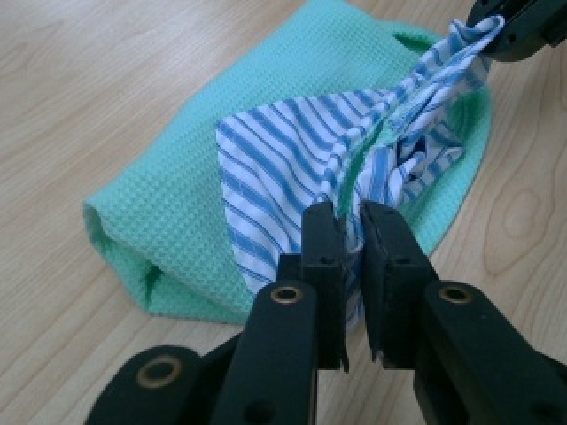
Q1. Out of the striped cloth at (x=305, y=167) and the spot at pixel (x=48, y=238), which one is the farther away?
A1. The spot at pixel (x=48, y=238)

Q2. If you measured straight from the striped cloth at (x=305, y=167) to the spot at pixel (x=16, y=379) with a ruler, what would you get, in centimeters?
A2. 13.0 cm

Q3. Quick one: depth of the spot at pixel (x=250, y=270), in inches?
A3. 5.0 in

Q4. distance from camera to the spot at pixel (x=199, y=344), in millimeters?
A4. 142 mm

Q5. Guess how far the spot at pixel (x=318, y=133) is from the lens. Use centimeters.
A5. 16.1 cm

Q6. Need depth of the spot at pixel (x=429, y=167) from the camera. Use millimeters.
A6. 159 mm

